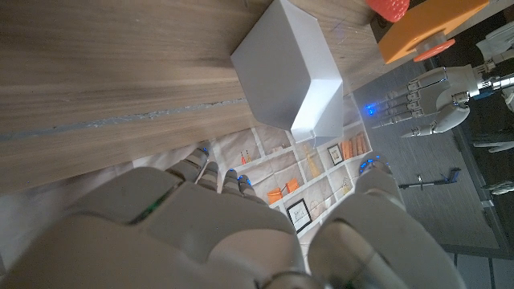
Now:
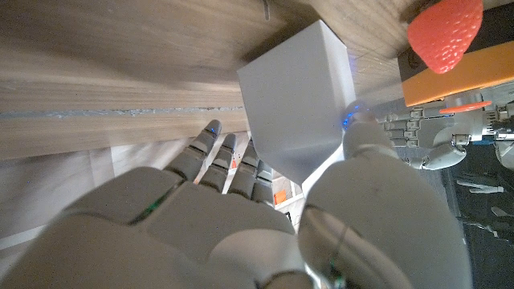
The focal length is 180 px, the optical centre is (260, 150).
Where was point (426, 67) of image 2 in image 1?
[390, 23]
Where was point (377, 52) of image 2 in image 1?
[348, 21]
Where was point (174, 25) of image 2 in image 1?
[180, 24]
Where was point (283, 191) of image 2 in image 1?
[294, 179]
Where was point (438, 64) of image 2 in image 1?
[392, 14]
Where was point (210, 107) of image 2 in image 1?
[213, 102]
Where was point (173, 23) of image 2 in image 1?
[179, 22]
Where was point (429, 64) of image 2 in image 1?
[385, 16]
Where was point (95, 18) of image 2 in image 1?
[128, 28]
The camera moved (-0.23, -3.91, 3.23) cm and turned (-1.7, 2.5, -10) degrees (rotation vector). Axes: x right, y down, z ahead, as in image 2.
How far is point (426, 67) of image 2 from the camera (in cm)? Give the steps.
In image 1: (390, 23)
Lens distortion: small, but non-square pixels can throw off triangulation
Depth by eye ≈ 20.1 cm
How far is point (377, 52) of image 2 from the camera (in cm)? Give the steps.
In image 1: (348, 21)
Lens distortion: small, but non-square pixels can throw off triangulation
Depth by eye ≈ 21.0 cm
